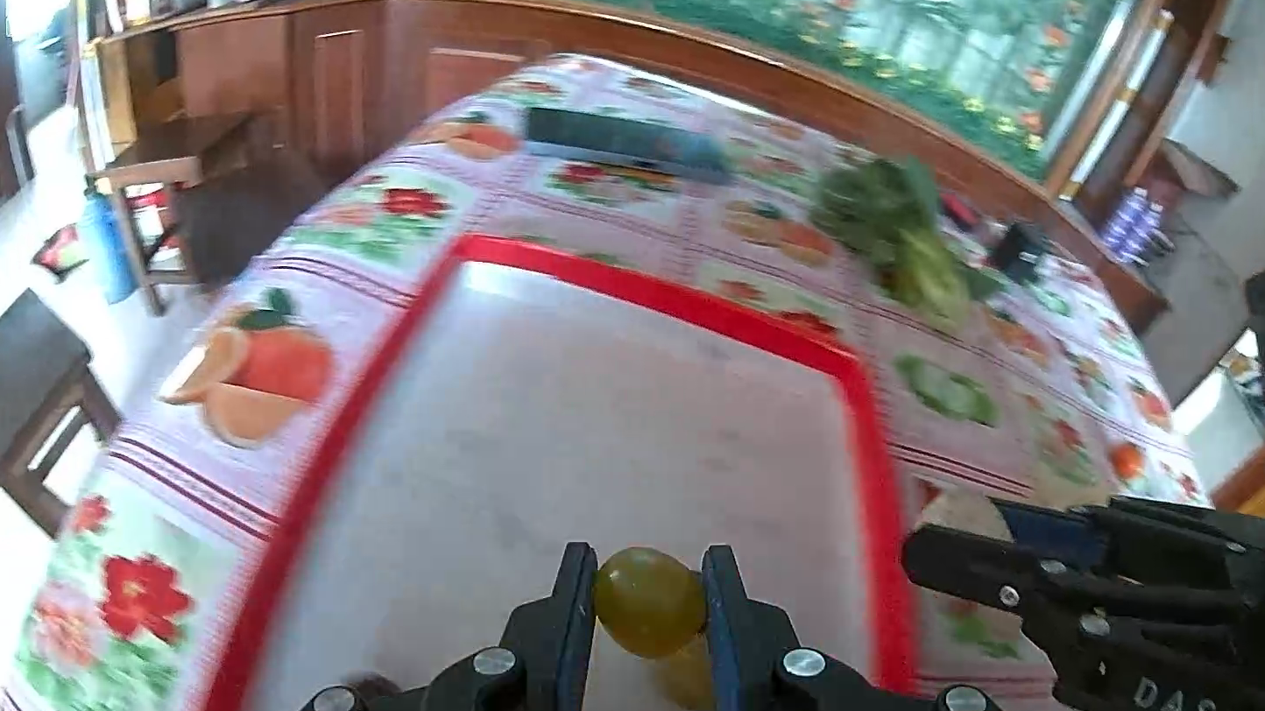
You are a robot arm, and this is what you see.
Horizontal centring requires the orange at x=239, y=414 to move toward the right.
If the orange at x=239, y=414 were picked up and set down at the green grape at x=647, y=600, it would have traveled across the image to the right.
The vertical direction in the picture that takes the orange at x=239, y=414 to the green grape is down.
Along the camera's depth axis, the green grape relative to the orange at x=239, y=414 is closer.
